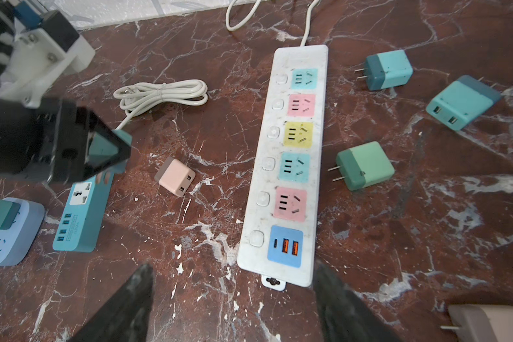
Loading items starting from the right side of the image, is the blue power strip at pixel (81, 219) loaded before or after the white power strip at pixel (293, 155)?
After.

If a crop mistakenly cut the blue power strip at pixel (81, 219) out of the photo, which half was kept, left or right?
Right.

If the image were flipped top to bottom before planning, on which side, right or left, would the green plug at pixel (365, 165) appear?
Right.

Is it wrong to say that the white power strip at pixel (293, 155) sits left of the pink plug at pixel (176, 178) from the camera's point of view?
Yes.

